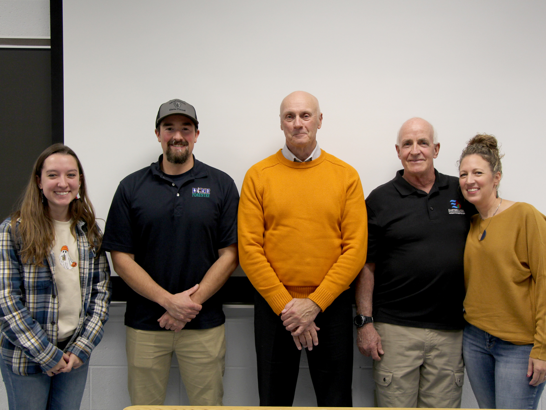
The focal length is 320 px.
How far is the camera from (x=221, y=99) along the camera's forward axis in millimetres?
1902

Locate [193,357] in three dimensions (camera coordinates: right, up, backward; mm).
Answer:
(-412, -786, -1646)

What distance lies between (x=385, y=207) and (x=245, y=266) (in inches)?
30.3

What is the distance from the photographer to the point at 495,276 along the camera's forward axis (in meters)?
1.40

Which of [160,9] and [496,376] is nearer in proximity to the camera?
[496,376]

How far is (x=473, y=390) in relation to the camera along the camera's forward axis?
58.9 inches

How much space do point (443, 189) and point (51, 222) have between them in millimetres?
1905

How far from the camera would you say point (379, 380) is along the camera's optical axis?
1606mm

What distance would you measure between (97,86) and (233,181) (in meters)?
1.02

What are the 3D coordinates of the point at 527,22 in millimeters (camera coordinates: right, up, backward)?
(1509, 1080, -1891)

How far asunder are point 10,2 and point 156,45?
100cm

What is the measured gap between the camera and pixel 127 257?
1.60 meters

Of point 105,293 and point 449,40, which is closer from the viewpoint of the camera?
point 105,293

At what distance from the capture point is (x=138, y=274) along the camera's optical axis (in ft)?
5.17

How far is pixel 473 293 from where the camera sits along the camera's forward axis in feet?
4.81

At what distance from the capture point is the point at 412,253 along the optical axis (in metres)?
1.55

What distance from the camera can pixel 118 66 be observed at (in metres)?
1.90

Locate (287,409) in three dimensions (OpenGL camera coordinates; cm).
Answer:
(5, -64, -100)

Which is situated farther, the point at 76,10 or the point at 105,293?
the point at 76,10

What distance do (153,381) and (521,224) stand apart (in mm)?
1896

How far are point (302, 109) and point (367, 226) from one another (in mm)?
664
